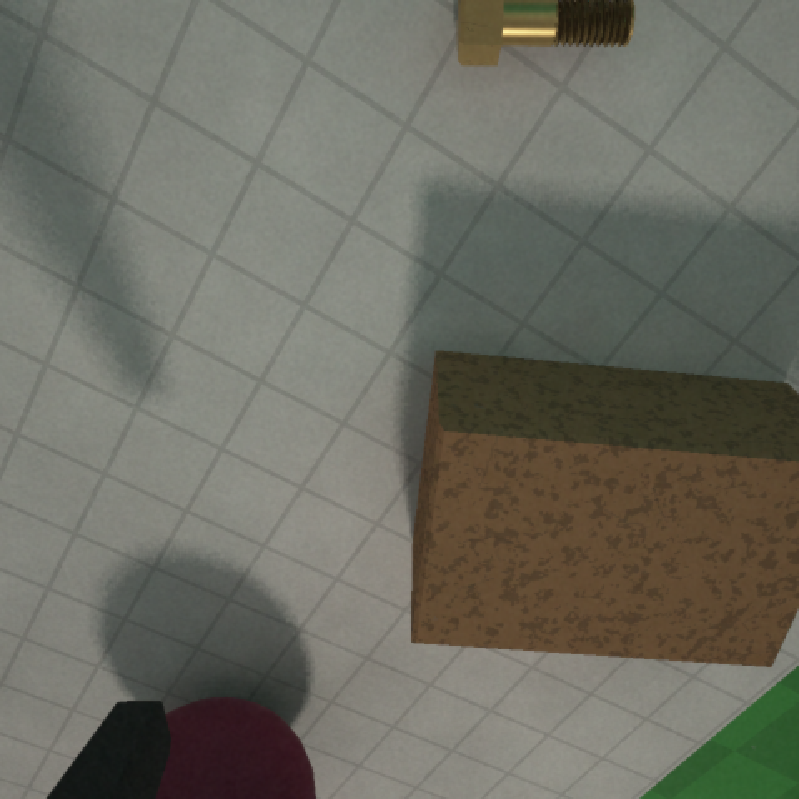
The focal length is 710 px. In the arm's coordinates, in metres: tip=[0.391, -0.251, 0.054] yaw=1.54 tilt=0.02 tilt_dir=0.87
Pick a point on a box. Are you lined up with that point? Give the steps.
Box: pixel (620, 510)
Going straight down, the gripper lands at: (481, 550)
Error right in the picture ~ 0.017 m
Error up in the picture ~ 0.030 m
Picture right, in the arm's axes = (cos(yaw), sin(yaw)) = (cos(1.54), sin(1.54)) = (0.031, 1.000)
Picture up, in the arm's axes = (-sin(yaw), cos(yaw)) = (-1.000, 0.031)
Move = error right * picture right + error up * picture up = 0.017 * (0.031, 1.000) + 0.030 * (-1.000, 0.031) = (-0.029, 0.018) m
Target = tip + move = (0.391, -0.251) + (-0.029, 0.018) = (0.362, -0.233) m
Length of the move = sqrt((-0.029)**2 + 0.018**2) = 0.034 m
Lined up (within 0.02 m)? 0.034 >= 0.02, so no
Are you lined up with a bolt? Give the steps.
Bolt: pixel (538, 25)
Going straight down, the gripper lands at: (481, 550)
Error right in the picture ~ 0.002 m
Error up in the picture ~ 0.094 m
Picture right, in the arm's axes = (cos(yaw), sin(yaw)) = (cos(1.54), sin(1.54)) = (0.031, 1.000)
Picture up, in the arm's axes = (-sin(yaw), cos(yaw)) = (-1.000, 0.031)
Move = error right * picture right + error up * picture up = 0.002 * (0.031, 1.000) + 0.094 * (-1.000, 0.031) = (-0.094, 0.005) m
Target = tip + move = (0.391, -0.251) + (-0.094, 0.005) = (0.297, -0.246) m
Length of the move = sqrt((-0.094)**2 + 0.005**2) = 0.094 m
Lined up (within 0.02 m)? 0.094 >= 0.02, so no
